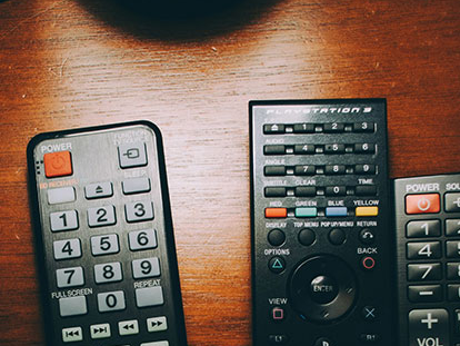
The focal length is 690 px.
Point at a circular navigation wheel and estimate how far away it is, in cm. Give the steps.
Position in the image: (322, 288)
Edge pixels: (303, 315), (342, 260)
Size in pixels = √((342 - 303)² + (315 - 260)²) = 67 px
Real size ≈ 2.5 cm
Depth = focal length × real size / size in pixels = 690 × 2.5 / 67 = 25.7 cm
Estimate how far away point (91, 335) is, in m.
0.261
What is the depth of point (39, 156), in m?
0.265
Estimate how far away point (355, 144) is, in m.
0.258
